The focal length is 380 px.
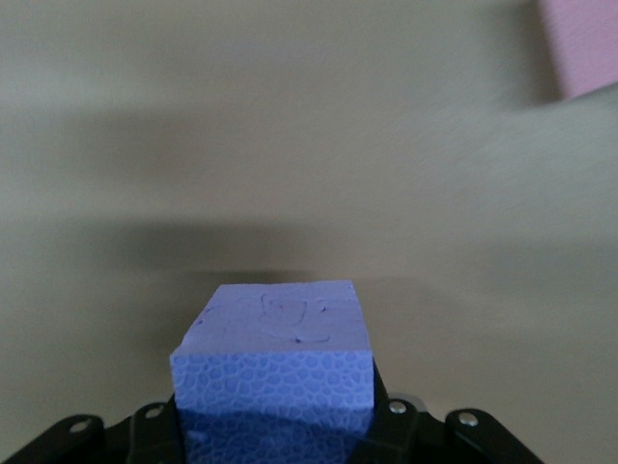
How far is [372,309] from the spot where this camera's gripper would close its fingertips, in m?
0.09

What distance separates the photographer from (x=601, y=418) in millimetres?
225

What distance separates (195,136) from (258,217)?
0.210 ft

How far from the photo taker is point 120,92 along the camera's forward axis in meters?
0.24

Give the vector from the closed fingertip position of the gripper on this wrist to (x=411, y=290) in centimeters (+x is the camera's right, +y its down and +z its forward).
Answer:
(7.3, -2.4, 6.8)

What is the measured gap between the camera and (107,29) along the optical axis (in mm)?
233

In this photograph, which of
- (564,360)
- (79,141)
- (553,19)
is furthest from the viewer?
(79,141)

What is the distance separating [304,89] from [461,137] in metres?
0.10

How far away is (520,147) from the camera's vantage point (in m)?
0.21

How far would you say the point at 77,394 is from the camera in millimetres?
269

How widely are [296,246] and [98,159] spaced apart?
144mm

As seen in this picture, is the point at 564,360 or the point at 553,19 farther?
the point at 564,360

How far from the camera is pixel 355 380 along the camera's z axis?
0.350 feet

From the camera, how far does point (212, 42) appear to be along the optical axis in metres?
0.23

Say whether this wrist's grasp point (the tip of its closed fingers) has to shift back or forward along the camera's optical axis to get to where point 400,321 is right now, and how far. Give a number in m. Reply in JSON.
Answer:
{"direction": "forward", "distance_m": 0.071}

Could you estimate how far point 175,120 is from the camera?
9.25 inches

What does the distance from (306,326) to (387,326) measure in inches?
4.98

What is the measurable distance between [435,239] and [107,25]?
0.798ft

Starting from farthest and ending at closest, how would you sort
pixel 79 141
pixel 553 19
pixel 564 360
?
pixel 79 141 > pixel 564 360 > pixel 553 19

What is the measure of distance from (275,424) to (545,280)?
0.19 metres

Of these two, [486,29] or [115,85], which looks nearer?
[486,29]

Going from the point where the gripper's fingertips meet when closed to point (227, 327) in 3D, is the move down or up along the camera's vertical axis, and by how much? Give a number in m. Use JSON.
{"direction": "up", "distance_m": 0.028}

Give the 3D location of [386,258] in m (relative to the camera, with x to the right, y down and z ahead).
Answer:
(0.046, 0.015, 0.231)

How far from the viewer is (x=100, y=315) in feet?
0.85

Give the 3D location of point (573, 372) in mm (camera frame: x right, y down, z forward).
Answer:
(158, 84, 224)

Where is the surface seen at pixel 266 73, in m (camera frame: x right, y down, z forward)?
(-0.027, -0.096, 0.225)

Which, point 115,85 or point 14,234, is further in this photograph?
point 14,234
